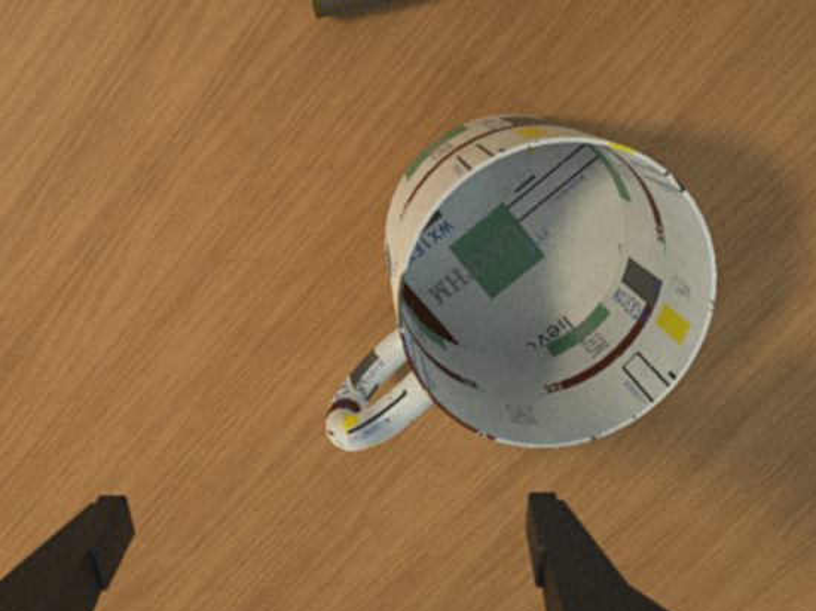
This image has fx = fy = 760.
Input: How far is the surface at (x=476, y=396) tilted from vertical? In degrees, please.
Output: 0
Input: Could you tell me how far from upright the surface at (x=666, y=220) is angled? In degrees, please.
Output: 0
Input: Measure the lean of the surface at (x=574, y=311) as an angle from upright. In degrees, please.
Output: 90
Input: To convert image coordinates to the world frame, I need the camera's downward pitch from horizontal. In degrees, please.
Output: 72
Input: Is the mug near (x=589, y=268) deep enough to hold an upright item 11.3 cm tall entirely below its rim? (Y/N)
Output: N
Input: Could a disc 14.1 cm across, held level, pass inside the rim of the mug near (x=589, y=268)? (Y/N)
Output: N
